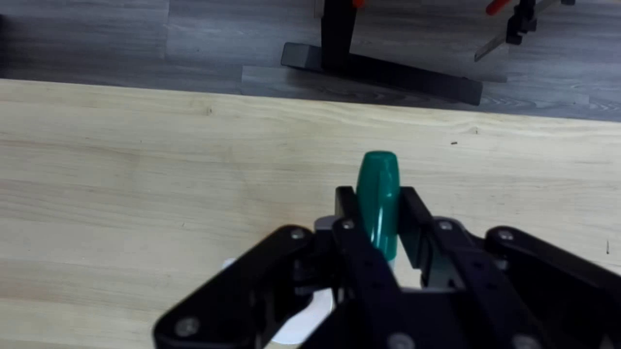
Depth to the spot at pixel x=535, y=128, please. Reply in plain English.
The spot at pixel x=535, y=128 sits about 374 mm away.
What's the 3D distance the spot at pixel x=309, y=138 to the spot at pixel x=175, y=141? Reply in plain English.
It comes to 144 mm.
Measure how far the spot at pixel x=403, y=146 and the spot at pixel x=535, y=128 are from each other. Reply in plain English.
Best guess: 139 mm.
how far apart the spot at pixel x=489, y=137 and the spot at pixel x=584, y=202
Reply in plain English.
Somewhere around 119 mm.
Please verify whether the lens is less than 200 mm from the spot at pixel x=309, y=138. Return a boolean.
false
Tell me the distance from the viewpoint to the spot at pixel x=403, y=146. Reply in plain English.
Close to 377 mm.
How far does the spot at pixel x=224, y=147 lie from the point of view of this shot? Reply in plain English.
382 mm or so.
